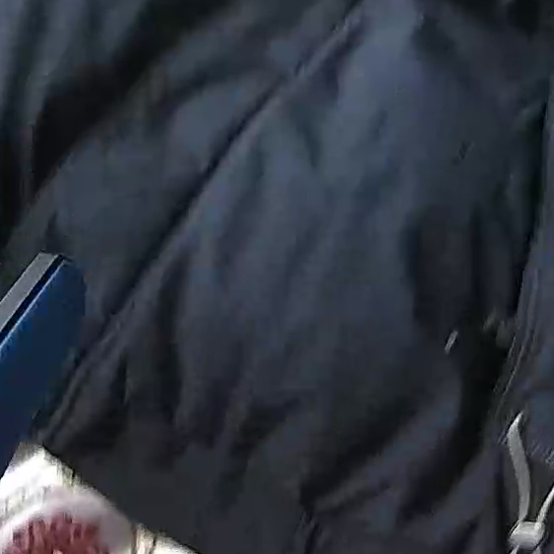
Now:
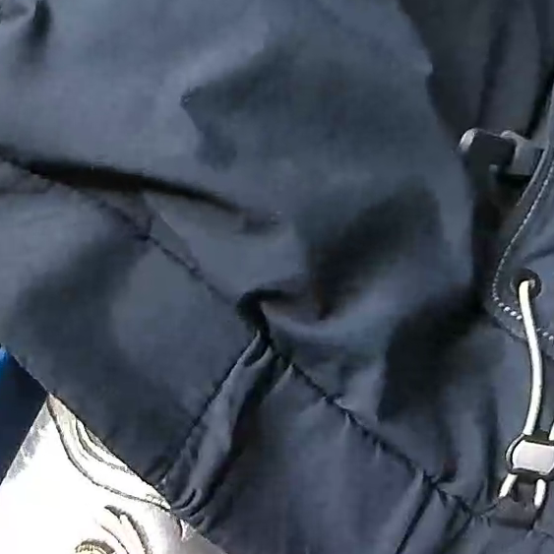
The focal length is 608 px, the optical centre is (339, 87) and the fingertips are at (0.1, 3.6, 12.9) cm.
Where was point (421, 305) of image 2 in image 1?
[430, 458]
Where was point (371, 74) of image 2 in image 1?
[373, 321]
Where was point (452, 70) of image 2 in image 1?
[433, 295]
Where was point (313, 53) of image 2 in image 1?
[330, 322]
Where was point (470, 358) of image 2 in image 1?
[474, 480]
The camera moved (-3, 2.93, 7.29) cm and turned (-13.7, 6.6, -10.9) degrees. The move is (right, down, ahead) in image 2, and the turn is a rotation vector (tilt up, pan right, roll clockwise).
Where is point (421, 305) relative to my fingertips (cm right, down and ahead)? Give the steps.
Same point in image 1: (430, 458)
Lens distortion: noticeable, but triangulation still works here
Corrected for the turn = (430, 458) rotated by (13.7, -6.6, 10.9) degrees = (303, 283)
Parallax in x = 303 - 421 = -118 px
Pixels from centre = 303 - 339 = -36 px
Depth = (focal length · move right - pixels from centre · move ahead) / parallax = (608 · (-3) - (-36) · 7.29) / (-118) = (-1824 - (-262.44)) / (-118) = -1561.56 / (-118) = 13.2 cm
Right of the camera ≈ 1.9 cm
Down from the camera ≈ 5.0 cm
From the fingertips = (right, down, depth) - fingertips = (1.9, 5.0, 13.2) - (0.1, 3.6, 12.9) = (1.8, 1.4, 0.3) cm
If I closed now, would that point be between the fingertips? maybe
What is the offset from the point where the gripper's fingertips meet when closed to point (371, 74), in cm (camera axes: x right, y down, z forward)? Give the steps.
Same point in image 1: (373, 321)
Lens distortion: noticeable, but triangulation still works here
Corrected for the turn = (373, 321) rotated by (13.7, -6.6, 10.9) degrees = (274, 162)
Parallax in x = 274 - 371 = -97 px
Pixels from centre = 274 - 339 = -65 px
Depth = (focal length · move right - pixels from centre · move ahead) / parallax = (608 · (-3) - (-65) · 7.29) / (-97) = (-1824 - (-473.85)) / (-97) = -1350.15 / (-97) = 13.9 cm
Right of the camera = (x - centre x) · depth / focal length = (371 - 339) · 13.9 / 608 = 0.7 cm
Down from the camera = (y - centre y) · depth / focal length = (74 - 87) · 13.9 / 608 = -0.3 cm
From the fingertips = (right, down, depth) - fingertips = (0.7, -0.3, 13.9) - (0.1, 3.6, 12.9) = (0.6, -3.9, 1.0) cm
If I closed now, would that point be between the fingertips? no
